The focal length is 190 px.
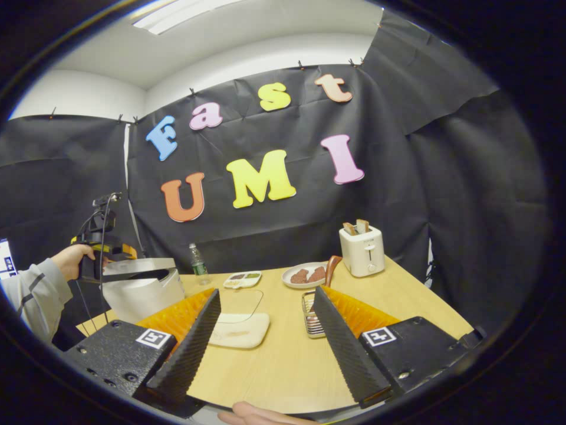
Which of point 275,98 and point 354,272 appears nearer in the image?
point 354,272

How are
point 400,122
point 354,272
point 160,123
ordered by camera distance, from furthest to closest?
point 160,123 → point 400,122 → point 354,272

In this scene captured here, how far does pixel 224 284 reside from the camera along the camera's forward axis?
74.7 cm

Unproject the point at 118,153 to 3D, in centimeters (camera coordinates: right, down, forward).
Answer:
(-119.7, -51.4, 93.7)

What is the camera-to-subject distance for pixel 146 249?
3.319ft

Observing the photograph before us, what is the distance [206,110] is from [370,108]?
1049 millimetres

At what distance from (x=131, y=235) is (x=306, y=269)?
1.156 meters

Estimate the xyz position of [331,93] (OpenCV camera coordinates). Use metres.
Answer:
(0.328, -0.836, 0.933)

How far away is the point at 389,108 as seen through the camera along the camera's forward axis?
85.2cm

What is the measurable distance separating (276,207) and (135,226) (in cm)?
97.1

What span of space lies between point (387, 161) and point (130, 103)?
2315mm

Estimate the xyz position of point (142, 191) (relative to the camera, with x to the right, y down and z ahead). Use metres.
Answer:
(-0.931, -0.167, 1.004)

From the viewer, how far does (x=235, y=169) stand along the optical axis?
1.057 meters

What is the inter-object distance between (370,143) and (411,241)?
0.679m

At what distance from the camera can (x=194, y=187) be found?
105.0 centimetres

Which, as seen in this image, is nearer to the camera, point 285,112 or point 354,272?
point 354,272

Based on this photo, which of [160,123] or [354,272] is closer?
[354,272]

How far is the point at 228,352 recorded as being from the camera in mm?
319

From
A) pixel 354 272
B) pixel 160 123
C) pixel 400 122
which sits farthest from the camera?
pixel 160 123

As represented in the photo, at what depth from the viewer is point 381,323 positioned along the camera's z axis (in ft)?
0.272

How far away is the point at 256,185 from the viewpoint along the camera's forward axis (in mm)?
1052

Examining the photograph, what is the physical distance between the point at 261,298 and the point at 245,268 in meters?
0.500

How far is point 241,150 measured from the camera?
41.07 inches
